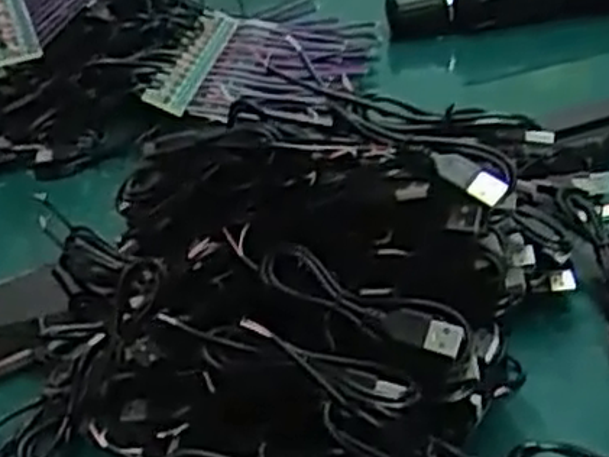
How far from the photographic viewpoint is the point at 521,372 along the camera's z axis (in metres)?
0.456

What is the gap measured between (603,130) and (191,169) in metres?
0.304

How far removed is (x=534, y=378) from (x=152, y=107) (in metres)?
0.367

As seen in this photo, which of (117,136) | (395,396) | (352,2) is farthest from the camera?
(352,2)

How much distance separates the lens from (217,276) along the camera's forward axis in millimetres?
412

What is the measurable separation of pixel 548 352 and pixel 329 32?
42.0 centimetres

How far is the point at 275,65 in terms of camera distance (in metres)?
0.765

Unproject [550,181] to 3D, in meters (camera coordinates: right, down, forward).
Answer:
(0.140, -0.027, 0.558)

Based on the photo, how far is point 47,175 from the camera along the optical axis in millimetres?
682

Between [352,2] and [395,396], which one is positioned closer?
[395,396]

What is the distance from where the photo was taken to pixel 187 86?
72.3cm

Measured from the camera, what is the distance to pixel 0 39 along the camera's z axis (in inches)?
27.86

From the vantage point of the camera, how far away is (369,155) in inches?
15.69

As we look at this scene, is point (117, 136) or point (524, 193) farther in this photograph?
point (117, 136)

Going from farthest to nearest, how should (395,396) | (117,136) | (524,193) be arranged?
(117,136), (524,193), (395,396)

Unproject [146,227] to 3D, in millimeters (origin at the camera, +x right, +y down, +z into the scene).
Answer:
(-71, 0, 437)

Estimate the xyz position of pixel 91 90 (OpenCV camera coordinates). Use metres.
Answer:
(-0.158, -0.103, 0.718)

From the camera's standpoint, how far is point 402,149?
1.294ft

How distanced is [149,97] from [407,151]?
14.20 inches

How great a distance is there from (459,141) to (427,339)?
8.4 cm

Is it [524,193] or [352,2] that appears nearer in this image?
[524,193]

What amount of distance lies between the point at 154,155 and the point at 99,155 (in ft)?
0.852

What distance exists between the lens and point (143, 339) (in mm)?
415
